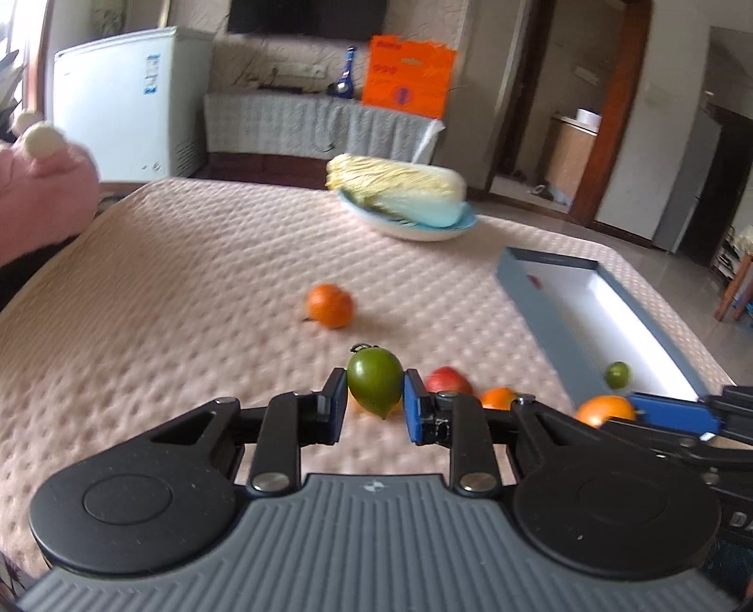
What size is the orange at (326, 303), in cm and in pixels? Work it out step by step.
Physical span ≈ 4.2 cm
Edge pixels: (308, 293), (352, 318)
Span in the image = √((352 - 308)² + (318 - 293)²) = 51 px
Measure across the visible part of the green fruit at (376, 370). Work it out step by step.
Physical span ≈ 2.8 cm
Edge pixels: (367, 410), (382, 348)
Span in the image = √((382 - 367)² + (410 - 348)²) = 64 px
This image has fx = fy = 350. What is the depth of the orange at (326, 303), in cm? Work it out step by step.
Distance = focal length × physical span / span in the image = 350 × 4.2 / 51 = 28.8 cm
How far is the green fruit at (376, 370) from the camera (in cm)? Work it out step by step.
Distance = focal length × physical span / span in the image = 350 × 2.8 / 64 = 15.3 cm
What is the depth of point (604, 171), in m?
2.170
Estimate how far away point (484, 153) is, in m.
2.097
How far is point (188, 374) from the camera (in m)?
0.223
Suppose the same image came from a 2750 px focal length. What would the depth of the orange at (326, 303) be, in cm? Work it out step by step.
Distance = focal length × physical span / span in the image = 2750 × 4.2 / 51 = 226.5 cm
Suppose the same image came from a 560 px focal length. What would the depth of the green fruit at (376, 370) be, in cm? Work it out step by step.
Distance = focal length × physical span / span in the image = 560 × 2.8 / 64 = 24.5 cm
